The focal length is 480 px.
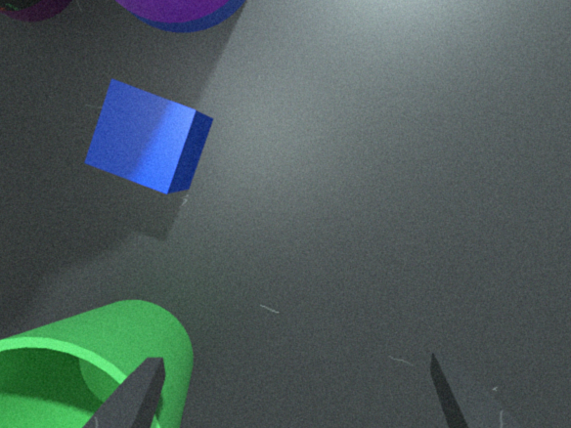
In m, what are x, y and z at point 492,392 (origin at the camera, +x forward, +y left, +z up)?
(0.213, -0.093, -0.080)

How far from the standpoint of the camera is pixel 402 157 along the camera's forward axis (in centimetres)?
20.4

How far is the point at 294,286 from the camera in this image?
21.3 cm

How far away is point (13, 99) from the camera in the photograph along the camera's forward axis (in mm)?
211

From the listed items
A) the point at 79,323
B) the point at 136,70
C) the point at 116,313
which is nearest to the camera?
the point at 79,323

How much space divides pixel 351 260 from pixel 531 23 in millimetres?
124

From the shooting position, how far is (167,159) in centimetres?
17.7

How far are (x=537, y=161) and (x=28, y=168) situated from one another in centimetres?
22.1

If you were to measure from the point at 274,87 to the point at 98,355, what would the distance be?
12.5 cm

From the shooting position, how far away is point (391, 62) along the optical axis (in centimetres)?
20.1

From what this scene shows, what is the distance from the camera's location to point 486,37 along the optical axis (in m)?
0.198

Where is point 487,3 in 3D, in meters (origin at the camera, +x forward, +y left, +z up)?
(0.196, -0.083, 0.087)

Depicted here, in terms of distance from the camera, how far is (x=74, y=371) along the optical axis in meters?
0.214

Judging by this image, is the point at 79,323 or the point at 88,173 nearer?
the point at 79,323

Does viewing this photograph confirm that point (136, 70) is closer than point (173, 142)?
No

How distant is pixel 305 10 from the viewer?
0.200 meters

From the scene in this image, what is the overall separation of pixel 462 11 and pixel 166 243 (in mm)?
160

